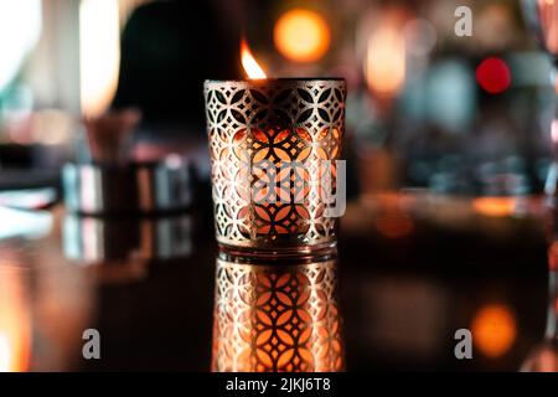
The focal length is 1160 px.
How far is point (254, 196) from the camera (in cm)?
52.7
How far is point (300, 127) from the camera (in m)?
0.523
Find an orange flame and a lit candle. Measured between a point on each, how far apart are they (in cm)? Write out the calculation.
Orange flame: pixel (251, 62), depth ≈ 56.2 cm
Lit candle: pixel (274, 159), depth ≈ 52.3 cm
Difference across the image ≈ 5.0 cm
Depth difference = 56.2 - 52.3 = 3.9 cm
Total distance = √(difference across the image² + depth difference²) = √(5.0² + 3.9²) = 6.3 cm
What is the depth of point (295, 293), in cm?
47.2
